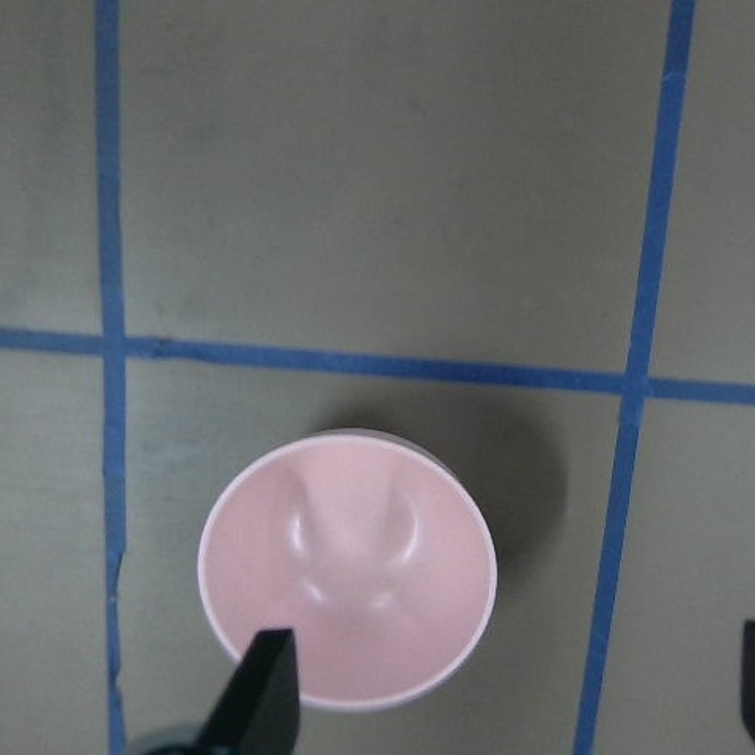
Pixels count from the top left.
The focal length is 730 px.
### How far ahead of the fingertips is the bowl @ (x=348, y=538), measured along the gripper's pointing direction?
Around 0.185 metres to go.

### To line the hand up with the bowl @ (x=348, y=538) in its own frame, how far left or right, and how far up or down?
Move 0.067 metres left and 0.037 metres down.

